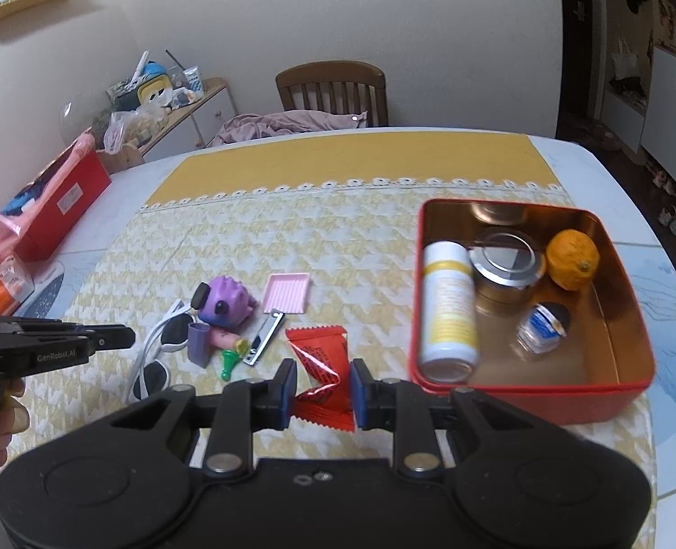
Now find how far point x=173, y=82 is from the snack packet at pixel x=319, y=364. I need it in centimeters.
Answer:
roughly 128 cm
Estimate the distance from the camera to the red tin at pixel x=534, y=404. I need it in centimeters.
Answer:
roughly 17 cm
How do the snack packet at pixel x=319, y=364 and point x=120, y=274 compare, which is closer to the camera?
Answer:
the snack packet at pixel x=319, y=364
Now determine: the worktop at pixel x=263, y=233 or point x=173, y=82, which is farther from the camera?
Answer:
point x=173, y=82
From where this photo was taken, how far away is point x=169, y=90? I need it in centimeters.
Answer:
roughly 95 cm
Guess how far point x=387, y=151 is from the lens. I need it in centimeters.
Answer:
roughly 49 cm
Is point x=318, y=265 at a shallower depth than point x=473, y=292? True or false?
Answer:
false
What's the distance to point x=419, y=124 from the camera position? I need it in centimeters.
Answer:
roughly 117 cm
